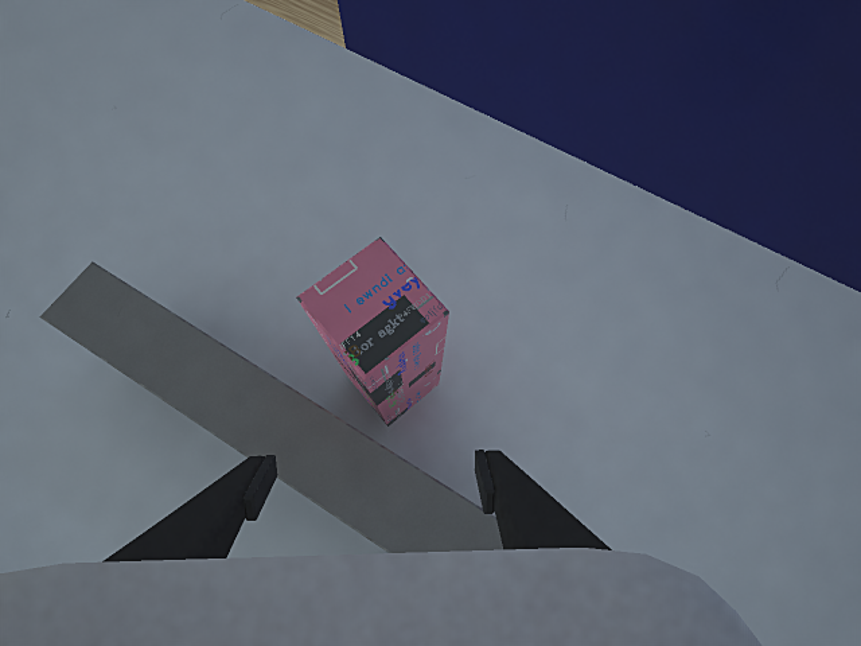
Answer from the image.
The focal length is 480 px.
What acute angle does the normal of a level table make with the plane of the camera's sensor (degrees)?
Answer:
roughly 70 degrees
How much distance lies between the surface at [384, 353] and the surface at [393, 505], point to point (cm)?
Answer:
roughly 6 cm
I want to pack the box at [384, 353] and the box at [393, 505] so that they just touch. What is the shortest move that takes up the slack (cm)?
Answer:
roughly 1 cm
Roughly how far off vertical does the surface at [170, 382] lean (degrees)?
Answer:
roughly 90 degrees
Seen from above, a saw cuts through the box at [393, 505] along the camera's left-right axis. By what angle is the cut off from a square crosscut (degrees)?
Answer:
roughly 61 degrees
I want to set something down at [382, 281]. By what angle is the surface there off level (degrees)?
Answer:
roughly 0 degrees
